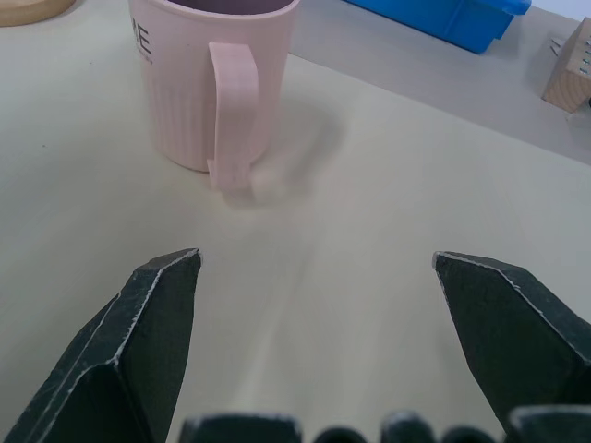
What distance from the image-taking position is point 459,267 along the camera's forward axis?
0.092 meters

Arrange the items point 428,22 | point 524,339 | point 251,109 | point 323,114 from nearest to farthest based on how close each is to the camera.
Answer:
point 524,339, point 251,109, point 323,114, point 428,22

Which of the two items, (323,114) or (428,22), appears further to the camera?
(428,22)

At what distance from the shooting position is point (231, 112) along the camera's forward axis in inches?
5.94

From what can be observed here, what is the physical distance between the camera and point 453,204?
0.234 metres

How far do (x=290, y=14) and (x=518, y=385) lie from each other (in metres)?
0.155

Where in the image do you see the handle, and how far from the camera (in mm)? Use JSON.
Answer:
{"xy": [232, 112], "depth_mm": 151}

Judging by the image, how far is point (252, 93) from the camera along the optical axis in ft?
0.487

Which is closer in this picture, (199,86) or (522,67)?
(199,86)

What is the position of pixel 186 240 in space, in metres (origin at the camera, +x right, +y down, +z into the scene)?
(-0.053, 0.010, 0.185)

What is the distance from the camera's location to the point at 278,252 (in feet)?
0.627

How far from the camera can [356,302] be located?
0.181m

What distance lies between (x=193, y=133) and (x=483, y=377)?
0.523 feet

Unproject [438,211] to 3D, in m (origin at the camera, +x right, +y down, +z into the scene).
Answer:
(0.092, -0.006, 0.227)

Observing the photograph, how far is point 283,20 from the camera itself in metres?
0.153

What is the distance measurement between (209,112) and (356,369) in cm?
13.6

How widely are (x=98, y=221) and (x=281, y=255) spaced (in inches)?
3.66

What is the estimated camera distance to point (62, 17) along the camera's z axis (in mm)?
270
